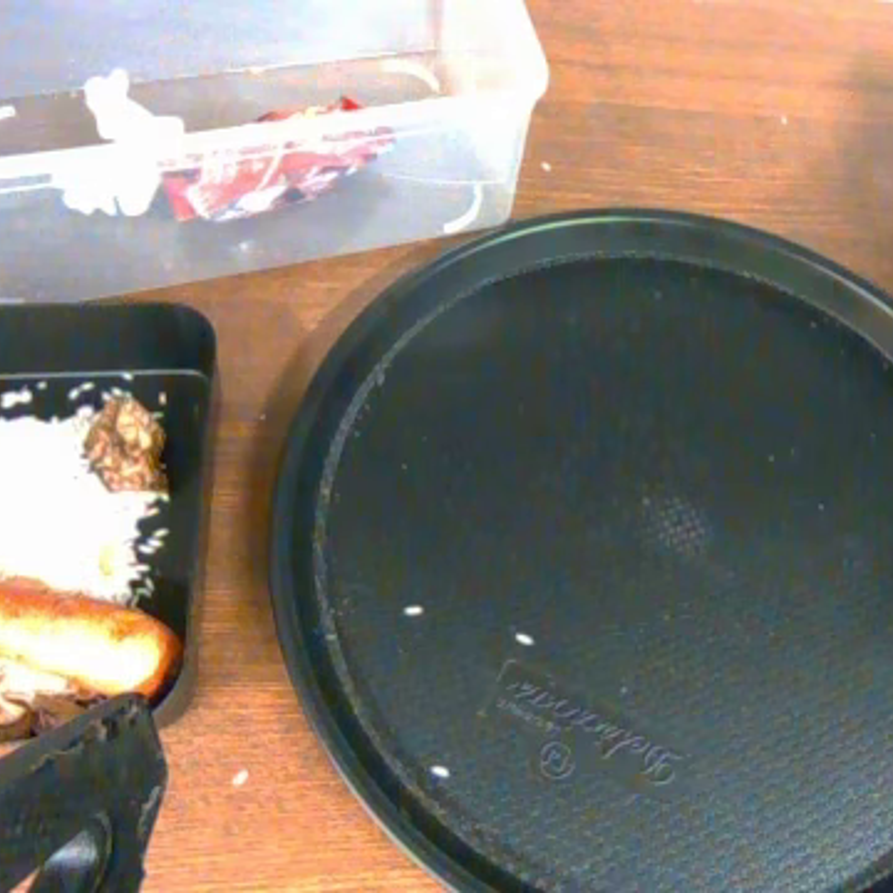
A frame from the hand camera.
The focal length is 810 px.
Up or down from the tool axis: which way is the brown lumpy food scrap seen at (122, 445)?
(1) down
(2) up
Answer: 1
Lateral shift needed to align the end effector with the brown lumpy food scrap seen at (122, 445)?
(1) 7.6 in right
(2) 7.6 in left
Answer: 2
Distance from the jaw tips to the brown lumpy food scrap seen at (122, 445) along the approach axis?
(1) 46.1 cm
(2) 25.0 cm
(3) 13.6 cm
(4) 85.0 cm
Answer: 2
